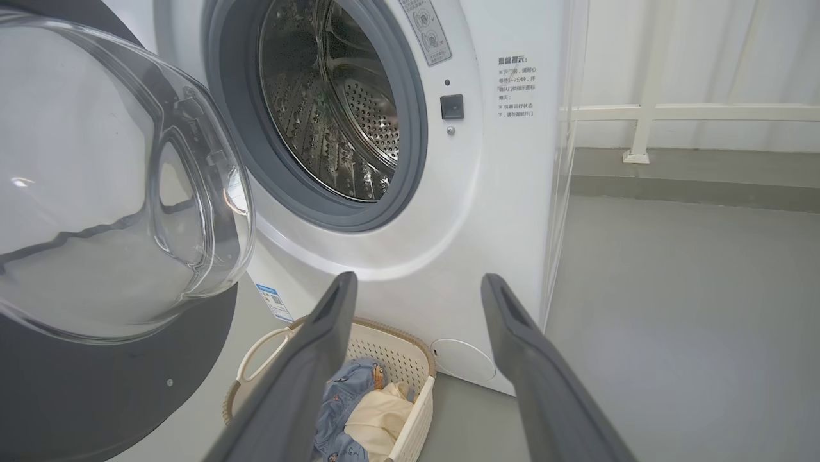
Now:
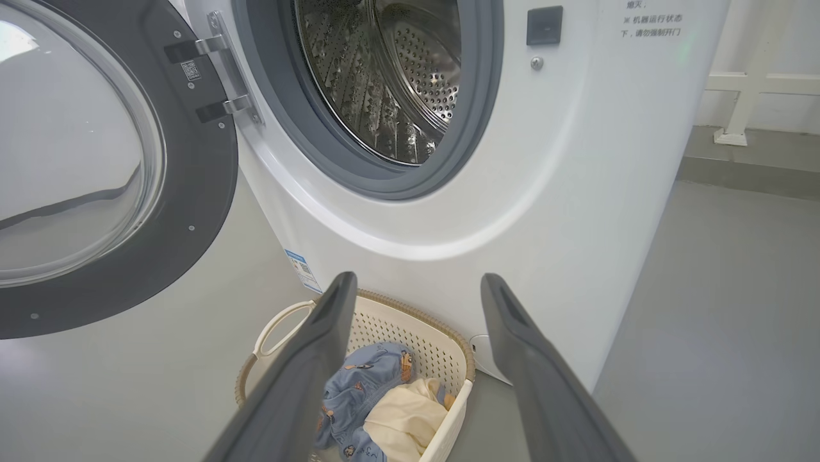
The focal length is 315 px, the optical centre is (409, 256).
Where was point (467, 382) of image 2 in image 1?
[430, 378]
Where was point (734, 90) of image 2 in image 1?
[633, 119]
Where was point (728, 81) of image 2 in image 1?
[626, 111]
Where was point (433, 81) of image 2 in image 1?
[382, 126]
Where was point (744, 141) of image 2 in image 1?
[647, 159]
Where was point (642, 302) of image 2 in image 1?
[573, 300]
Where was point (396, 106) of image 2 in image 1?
[351, 149]
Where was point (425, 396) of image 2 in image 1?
[396, 396]
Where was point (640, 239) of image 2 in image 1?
[537, 248]
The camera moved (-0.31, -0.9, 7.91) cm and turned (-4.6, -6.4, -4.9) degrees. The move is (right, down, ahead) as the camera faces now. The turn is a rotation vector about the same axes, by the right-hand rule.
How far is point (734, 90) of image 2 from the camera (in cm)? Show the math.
Same point in image 1: (633, 119)
Lens distortion: too large to triangulate
Estimated depth ≈ 77.8 cm
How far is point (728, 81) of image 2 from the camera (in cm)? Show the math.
Same point in image 1: (626, 111)
Lens distortion: too large to triangulate
Estimated depth ≈ 77.1 cm
